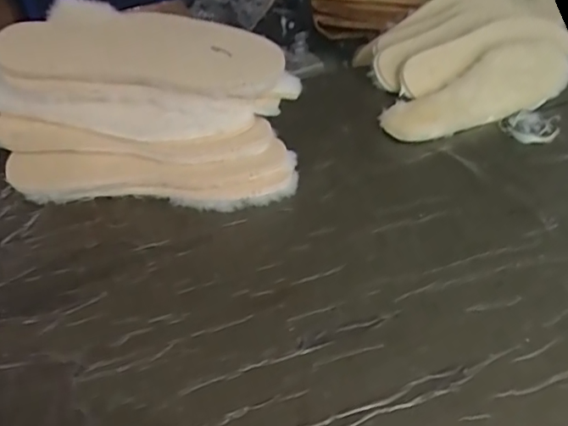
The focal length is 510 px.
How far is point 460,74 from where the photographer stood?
0.660 m

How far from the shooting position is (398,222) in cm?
51.1

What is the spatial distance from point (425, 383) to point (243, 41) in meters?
0.365

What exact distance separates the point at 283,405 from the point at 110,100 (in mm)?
339

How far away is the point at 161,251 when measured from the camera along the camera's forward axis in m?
0.477

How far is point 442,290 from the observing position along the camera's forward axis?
1.479 feet

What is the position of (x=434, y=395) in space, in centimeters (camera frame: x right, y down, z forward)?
(11.2, 13.5, 38.0)

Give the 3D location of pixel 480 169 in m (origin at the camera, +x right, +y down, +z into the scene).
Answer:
(0.219, -0.048, 0.568)

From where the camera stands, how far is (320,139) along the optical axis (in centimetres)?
58.5

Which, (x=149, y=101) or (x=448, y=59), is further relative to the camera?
(x=448, y=59)

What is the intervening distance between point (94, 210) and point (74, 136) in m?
0.076

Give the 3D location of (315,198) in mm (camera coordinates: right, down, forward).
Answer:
(33, -15, 530)

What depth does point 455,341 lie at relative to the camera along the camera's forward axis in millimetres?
411

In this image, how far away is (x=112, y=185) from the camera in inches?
19.99

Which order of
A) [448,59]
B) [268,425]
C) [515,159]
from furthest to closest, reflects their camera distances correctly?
[448,59]
[515,159]
[268,425]

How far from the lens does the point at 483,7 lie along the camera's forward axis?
738mm

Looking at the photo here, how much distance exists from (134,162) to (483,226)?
13.92 inches

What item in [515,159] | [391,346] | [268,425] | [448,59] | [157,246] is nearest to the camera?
[268,425]

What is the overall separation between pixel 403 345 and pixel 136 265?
24.4cm

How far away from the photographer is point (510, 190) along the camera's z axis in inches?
21.36

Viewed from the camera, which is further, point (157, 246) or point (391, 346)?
point (157, 246)

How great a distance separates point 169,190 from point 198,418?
0.239 m

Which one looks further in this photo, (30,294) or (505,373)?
(30,294)
